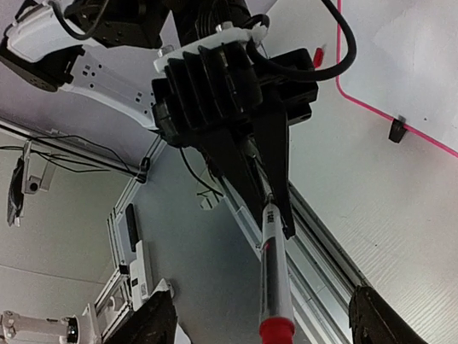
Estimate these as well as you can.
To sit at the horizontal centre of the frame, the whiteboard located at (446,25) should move left.
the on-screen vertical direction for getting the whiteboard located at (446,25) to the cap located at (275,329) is down
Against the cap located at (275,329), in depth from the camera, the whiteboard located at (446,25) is farther.
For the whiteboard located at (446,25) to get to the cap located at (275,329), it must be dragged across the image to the left.
